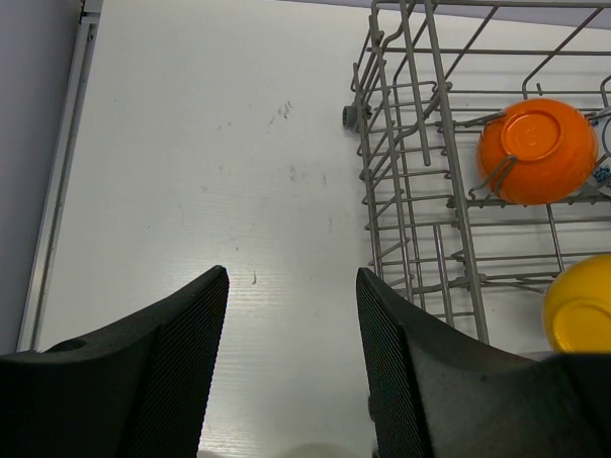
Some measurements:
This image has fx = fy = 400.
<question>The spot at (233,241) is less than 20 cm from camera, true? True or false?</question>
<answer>False.</answer>
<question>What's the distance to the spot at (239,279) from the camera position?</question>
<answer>Its depth is about 44.2 cm.</answer>
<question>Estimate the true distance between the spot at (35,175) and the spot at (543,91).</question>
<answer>My estimate is 64.9 cm.</answer>
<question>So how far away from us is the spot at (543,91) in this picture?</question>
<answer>I'd estimate 52.2 cm.</answer>
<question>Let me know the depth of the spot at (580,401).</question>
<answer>About 3.3 cm.</answer>
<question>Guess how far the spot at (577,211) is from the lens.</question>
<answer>That's 48.9 cm.</answer>
